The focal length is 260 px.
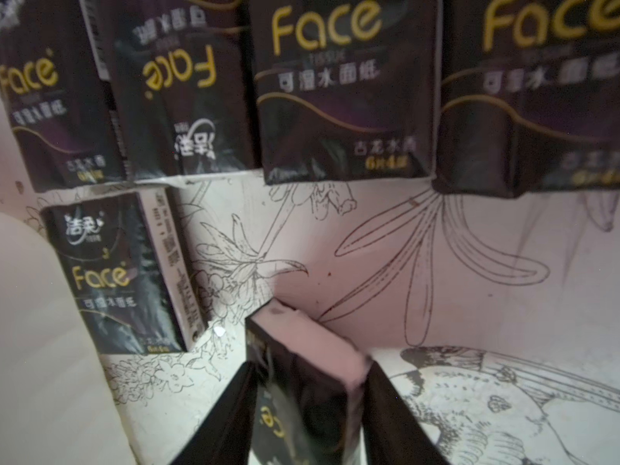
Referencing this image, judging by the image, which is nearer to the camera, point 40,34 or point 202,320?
point 40,34

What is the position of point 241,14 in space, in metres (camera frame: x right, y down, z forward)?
(-0.019, -0.055, 0.070)

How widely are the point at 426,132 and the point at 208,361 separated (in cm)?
13.3

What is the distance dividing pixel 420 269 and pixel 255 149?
69 millimetres

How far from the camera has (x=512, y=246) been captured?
0.281 ft

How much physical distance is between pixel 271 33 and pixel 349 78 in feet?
0.07

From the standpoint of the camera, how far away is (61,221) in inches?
3.86

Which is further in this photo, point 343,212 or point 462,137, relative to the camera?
point 343,212

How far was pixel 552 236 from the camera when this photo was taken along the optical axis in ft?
0.27

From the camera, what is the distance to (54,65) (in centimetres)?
8.1

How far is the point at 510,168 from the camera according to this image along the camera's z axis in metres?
0.06

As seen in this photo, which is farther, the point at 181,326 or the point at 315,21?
the point at 181,326

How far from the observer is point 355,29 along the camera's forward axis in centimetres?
6.1

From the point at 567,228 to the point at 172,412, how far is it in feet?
0.64

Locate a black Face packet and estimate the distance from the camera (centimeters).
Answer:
(304, 407), 8.5 centimeters

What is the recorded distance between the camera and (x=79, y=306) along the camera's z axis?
107 millimetres

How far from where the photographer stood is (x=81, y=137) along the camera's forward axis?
0.283ft

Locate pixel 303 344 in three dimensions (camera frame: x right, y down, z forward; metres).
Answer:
(-0.002, 0.036, 0.090)
